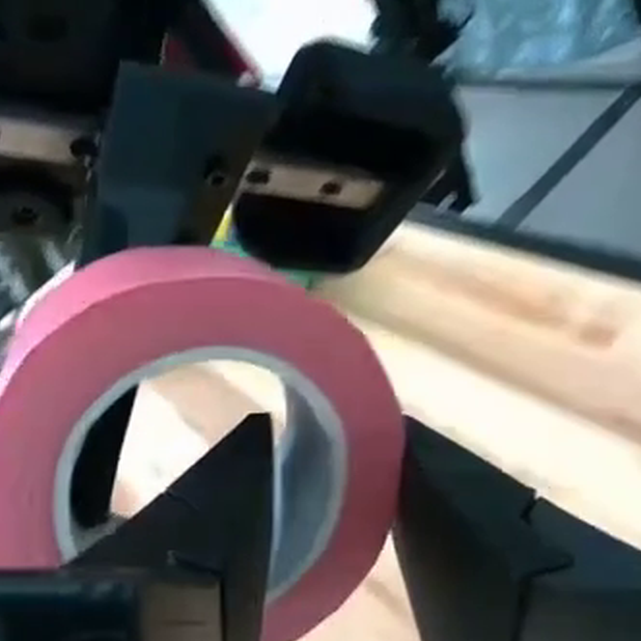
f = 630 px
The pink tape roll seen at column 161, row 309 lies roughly 5 cm from the fingertips.
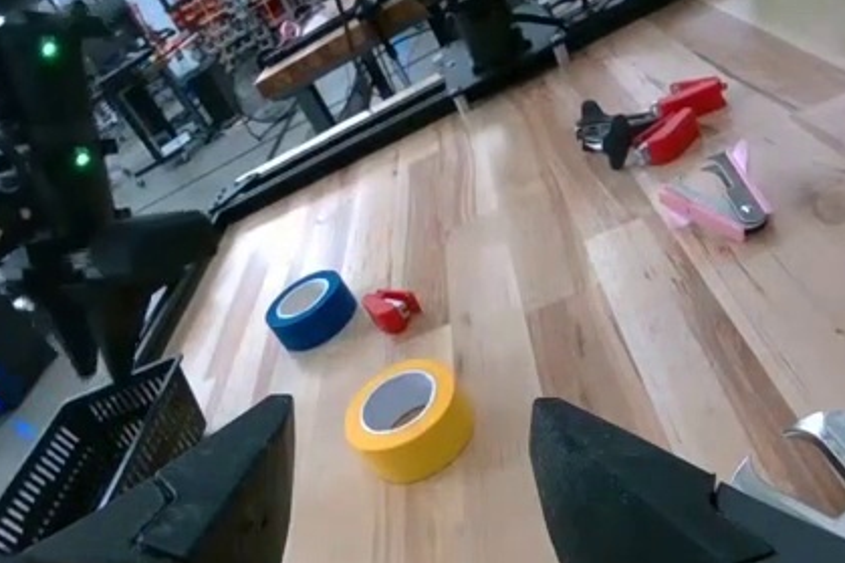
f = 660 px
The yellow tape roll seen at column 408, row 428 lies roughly 19 cm from the fingertips.
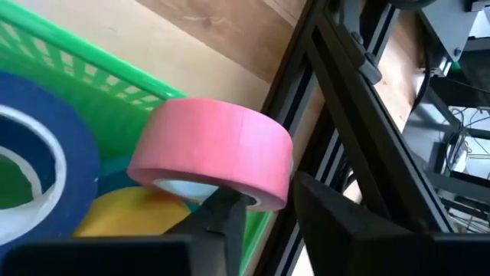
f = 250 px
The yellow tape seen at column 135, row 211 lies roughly 6 cm from the fingertips.
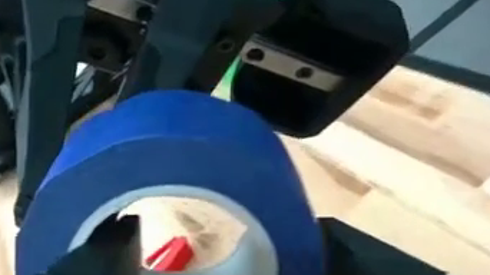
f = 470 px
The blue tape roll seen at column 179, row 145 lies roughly 4 cm from the fingertips.
